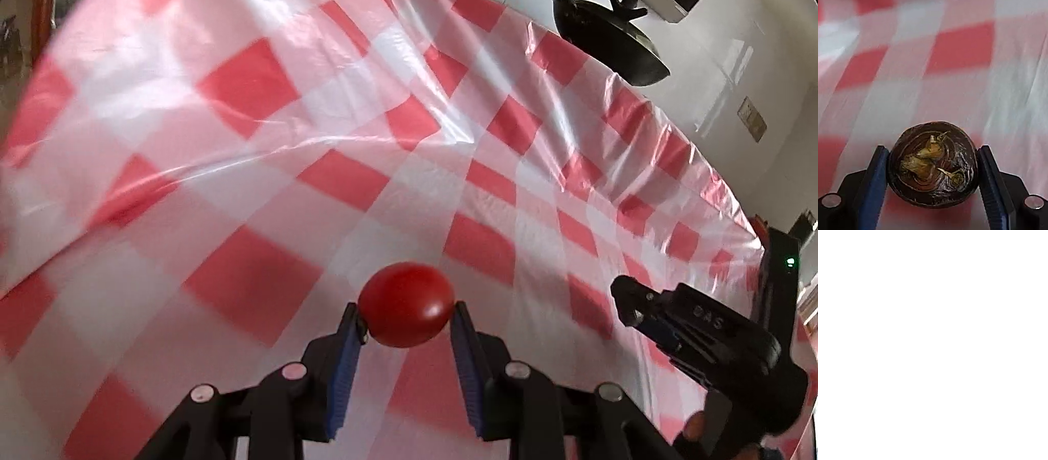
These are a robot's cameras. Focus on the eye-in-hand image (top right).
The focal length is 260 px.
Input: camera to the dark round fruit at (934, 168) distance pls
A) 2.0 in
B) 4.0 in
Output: B
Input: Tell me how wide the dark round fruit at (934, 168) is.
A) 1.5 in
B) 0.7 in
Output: A
